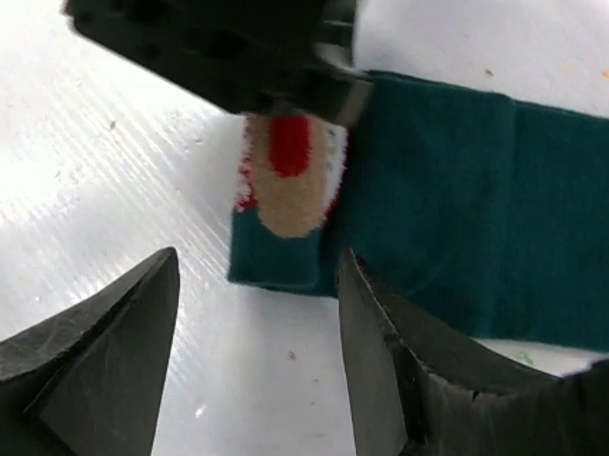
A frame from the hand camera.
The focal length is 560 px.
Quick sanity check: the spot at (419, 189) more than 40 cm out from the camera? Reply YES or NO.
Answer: NO
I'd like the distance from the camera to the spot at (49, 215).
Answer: It's roughly 20.5 cm from the lens.
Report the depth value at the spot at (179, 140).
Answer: I'd estimate 20.8 cm.
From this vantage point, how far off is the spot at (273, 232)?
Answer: Depth: 18.3 cm.
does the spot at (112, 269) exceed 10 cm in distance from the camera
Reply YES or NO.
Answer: YES
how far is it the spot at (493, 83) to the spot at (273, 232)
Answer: Estimated: 10.1 cm.
